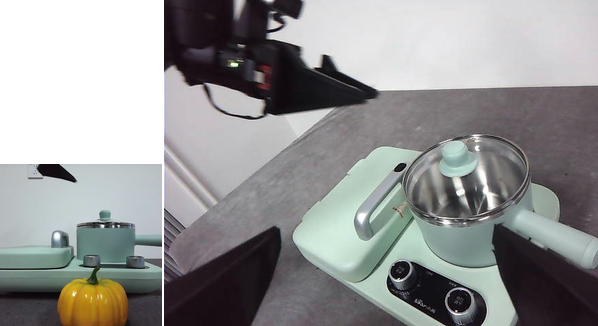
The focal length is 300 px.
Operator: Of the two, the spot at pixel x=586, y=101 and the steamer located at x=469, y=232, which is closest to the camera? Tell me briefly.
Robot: The steamer located at x=469, y=232, I think.
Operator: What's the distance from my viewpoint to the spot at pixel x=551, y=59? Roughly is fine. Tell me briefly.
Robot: Roughly 703 mm.
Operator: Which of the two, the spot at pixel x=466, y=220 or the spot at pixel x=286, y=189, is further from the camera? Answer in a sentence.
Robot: The spot at pixel x=286, y=189, it's more distant.
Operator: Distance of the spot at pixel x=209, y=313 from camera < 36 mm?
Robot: No.
